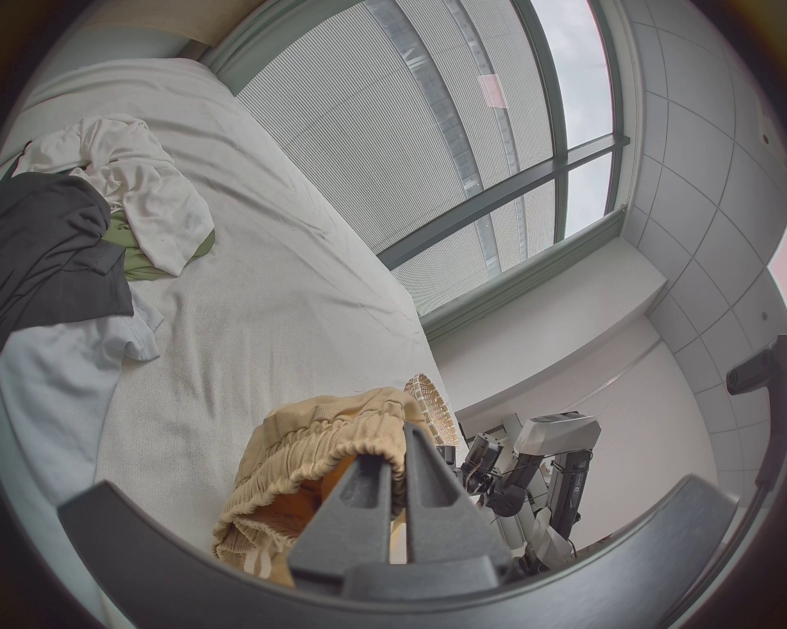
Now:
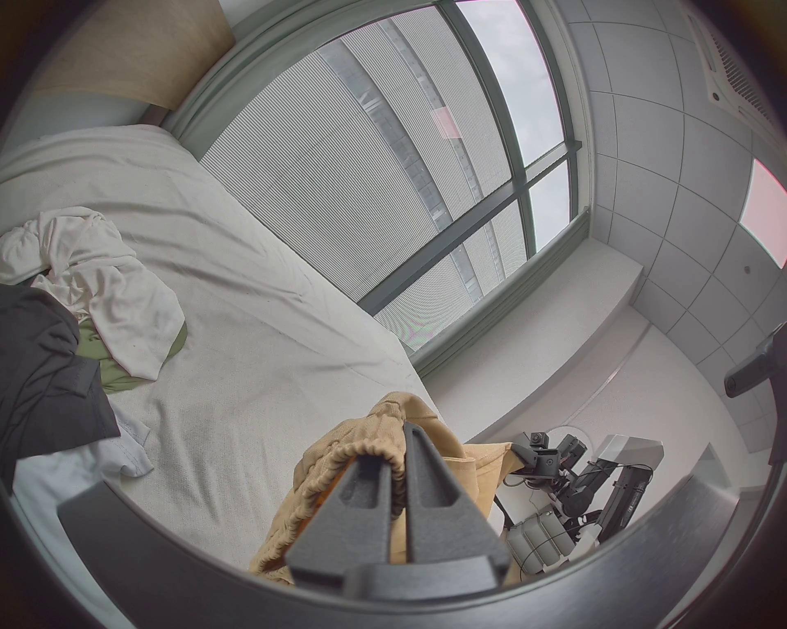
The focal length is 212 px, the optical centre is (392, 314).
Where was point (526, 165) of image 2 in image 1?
[570, 147]
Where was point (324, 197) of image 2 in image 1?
[358, 144]
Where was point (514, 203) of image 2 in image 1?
[551, 183]
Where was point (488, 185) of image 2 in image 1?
[527, 162]
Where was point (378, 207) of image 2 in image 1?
[410, 162]
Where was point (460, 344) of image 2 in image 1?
[470, 315]
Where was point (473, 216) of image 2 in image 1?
[505, 187]
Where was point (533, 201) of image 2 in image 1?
[570, 185]
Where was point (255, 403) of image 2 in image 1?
[271, 315]
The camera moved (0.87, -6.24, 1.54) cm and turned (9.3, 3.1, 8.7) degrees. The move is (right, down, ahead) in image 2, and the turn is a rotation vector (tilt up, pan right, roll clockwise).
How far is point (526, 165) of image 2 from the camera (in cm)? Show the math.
In image 1: (570, 147)
Lens distortion: too large to triangulate
Depth ≈ 137.1 cm
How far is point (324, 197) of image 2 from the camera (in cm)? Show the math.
In image 1: (358, 144)
Lens distortion: too large to triangulate
Depth ≈ 102.8 cm
